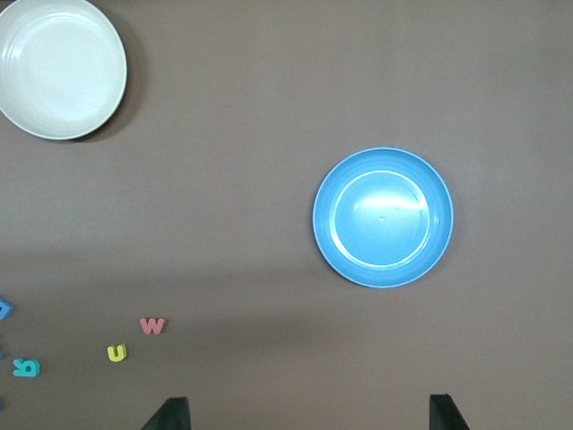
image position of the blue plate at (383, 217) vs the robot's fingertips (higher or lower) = higher
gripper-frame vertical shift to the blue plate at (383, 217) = up by 62 millimeters
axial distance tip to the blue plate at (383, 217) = 432 millimeters
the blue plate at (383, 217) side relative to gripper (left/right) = right
